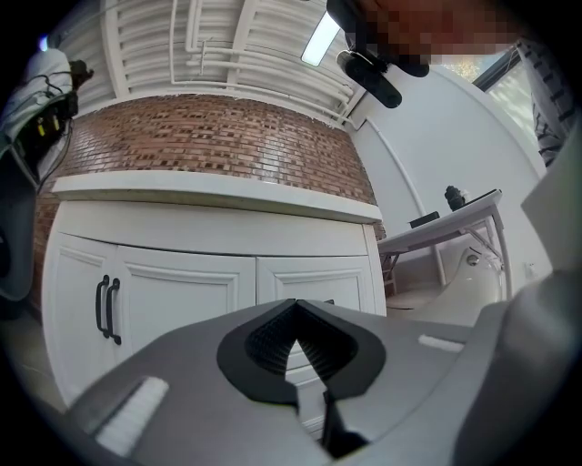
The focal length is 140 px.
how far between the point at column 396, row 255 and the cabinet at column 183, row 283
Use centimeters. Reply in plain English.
Straight-line distance, the point at column 396, row 255 to the cabinet at column 183, row 283: 112.8cm.

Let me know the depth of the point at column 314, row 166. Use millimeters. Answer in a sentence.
From where the picture was taken, the point at column 314, row 166 is about 1096mm away.

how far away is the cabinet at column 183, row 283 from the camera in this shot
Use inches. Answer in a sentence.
The cabinet at column 183, row 283 has a depth from the camera of 7.6in.

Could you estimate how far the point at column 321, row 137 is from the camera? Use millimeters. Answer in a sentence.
The camera is separated from the point at column 321, row 137 by 1308mm.

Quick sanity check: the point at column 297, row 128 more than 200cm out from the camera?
no

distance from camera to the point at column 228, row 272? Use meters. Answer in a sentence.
The point at column 228, row 272 sits 0.224m from the camera.

